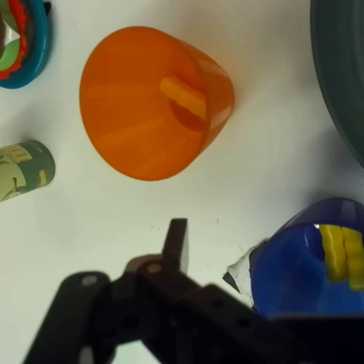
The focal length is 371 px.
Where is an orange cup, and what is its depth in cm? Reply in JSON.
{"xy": [147, 107], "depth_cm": 25.1}
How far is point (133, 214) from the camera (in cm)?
31.5
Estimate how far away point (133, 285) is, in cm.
11.3
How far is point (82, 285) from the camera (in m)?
0.105
